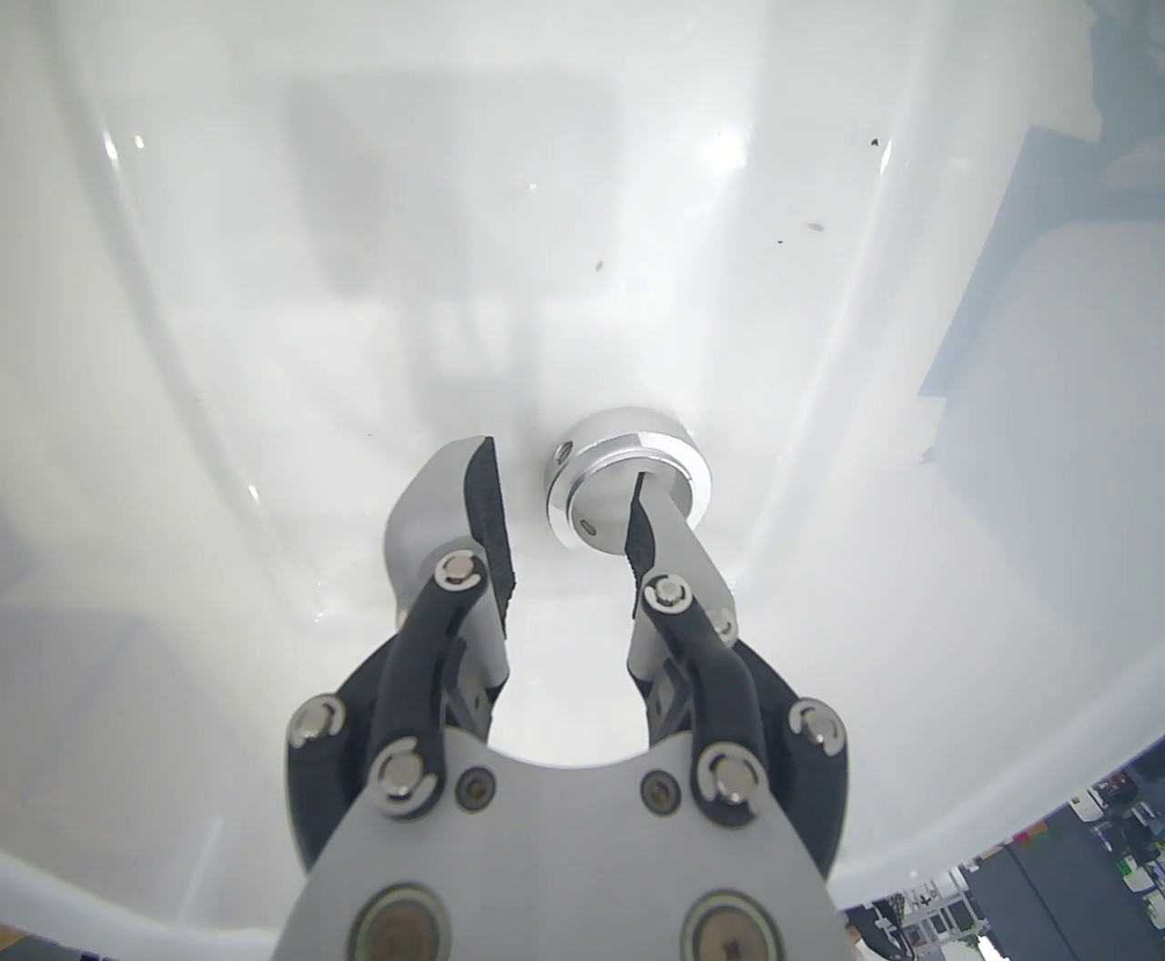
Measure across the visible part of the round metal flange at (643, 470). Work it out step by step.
Real size ≈ 4.6 cm
Opposite edges: (546, 507), (698, 450)
Size in the image = √((698 - 546)² + (507 - 450)²) = 162 px
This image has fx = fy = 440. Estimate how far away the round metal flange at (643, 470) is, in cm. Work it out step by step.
Depth = focal length · real size / size in the image = 440 · 4.6 / 162 = 12.5 cm
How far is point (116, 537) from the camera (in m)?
0.133
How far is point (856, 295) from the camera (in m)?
0.112
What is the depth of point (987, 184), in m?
0.098
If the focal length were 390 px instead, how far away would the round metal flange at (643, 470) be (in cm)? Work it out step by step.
Depth = focal length · real size / size in the image = 390 · 4.6 / 162 = 11.1 cm
